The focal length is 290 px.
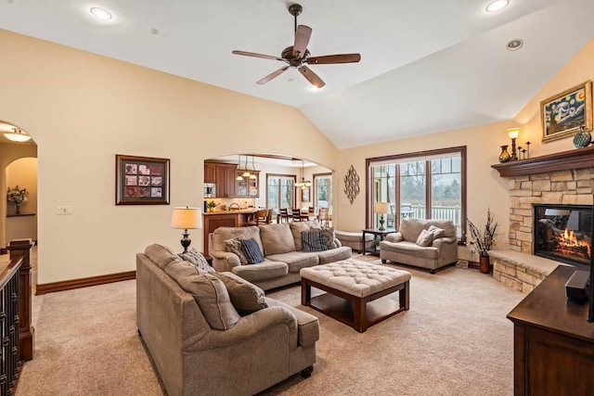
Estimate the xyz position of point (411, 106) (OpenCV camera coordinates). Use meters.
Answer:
(2.21, -1.78, 5.52)

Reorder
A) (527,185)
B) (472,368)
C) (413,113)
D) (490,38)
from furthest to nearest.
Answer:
(413,113)
(527,185)
(490,38)
(472,368)

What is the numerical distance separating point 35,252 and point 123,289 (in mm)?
4429

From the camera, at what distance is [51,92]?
4.05m

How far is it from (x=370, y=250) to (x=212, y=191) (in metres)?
5.93

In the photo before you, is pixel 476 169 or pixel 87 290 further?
pixel 476 169

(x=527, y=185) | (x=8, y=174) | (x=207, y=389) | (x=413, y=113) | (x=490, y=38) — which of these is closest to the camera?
(x=207, y=389)

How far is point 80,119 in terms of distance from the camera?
427cm

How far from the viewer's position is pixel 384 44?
12.5 ft

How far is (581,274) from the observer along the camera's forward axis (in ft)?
6.45

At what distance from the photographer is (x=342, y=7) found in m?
3.08

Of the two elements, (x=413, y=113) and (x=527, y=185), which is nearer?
(x=527, y=185)

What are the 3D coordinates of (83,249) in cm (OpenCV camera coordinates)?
(-322, 78, 431)

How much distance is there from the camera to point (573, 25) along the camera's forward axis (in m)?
3.35

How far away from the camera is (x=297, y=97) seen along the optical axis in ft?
20.1

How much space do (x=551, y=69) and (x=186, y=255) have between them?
17.5 ft

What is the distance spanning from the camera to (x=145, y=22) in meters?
3.43

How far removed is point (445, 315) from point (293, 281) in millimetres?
2019

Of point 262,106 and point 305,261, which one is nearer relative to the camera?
point 305,261

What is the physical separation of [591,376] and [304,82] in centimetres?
506

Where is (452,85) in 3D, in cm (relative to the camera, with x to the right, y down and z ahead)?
(258, -186, 474)

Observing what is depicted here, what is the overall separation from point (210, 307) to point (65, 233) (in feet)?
12.5

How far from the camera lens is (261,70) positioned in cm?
471
